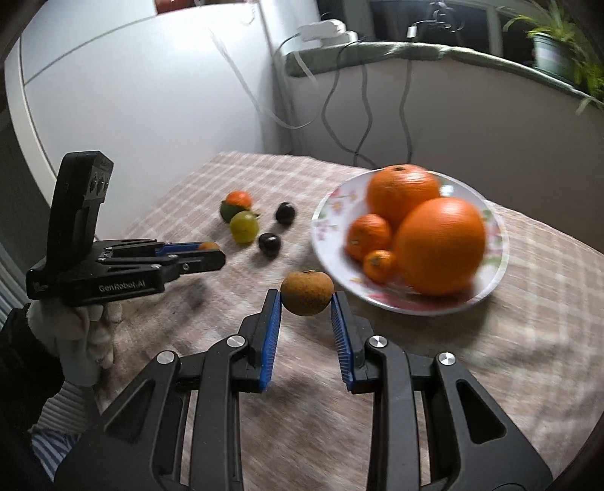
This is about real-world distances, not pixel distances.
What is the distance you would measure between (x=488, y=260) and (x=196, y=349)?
25.4 centimetres

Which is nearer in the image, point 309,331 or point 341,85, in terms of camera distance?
point 309,331

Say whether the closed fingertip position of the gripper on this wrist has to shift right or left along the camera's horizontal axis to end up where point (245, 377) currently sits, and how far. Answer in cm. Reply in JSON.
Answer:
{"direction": "left", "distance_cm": 2.0}

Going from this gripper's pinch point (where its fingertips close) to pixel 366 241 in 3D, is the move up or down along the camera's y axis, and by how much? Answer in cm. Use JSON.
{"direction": "up", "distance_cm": 3.4}

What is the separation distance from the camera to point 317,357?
0.494 ft

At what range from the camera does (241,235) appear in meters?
0.246

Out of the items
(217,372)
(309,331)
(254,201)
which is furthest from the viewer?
(254,201)

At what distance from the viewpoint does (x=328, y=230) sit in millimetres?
208

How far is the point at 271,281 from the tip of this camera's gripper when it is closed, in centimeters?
9.0

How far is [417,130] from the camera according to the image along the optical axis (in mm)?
470

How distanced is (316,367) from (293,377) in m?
0.018

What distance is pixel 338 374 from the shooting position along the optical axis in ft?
0.443

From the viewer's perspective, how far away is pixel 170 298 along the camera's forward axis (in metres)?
0.214

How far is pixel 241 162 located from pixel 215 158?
103 mm

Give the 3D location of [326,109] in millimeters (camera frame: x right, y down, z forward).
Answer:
(62, -350, 560)

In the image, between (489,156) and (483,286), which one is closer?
(483,286)

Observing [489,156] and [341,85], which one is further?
[341,85]

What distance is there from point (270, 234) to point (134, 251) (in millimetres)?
141

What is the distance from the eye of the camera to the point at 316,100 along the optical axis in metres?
0.561

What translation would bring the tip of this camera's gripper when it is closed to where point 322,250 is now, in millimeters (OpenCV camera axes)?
(14, -27, 57)

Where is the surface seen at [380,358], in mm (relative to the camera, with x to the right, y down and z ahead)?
(27, 42, 71)

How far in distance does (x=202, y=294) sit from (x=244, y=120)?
51.7 cm

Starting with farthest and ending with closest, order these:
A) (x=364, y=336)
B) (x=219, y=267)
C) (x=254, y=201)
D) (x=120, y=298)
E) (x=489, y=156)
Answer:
(x=489, y=156) > (x=254, y=201) > (x=219, y=267) > (x=120, y=298) > (x=364, y=336)

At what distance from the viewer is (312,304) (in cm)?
11.4

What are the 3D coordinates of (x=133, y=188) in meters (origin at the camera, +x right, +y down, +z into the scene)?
(-0.354, -0.104, 0.380)

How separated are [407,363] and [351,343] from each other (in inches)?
0.88

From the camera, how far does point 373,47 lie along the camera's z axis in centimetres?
38.0
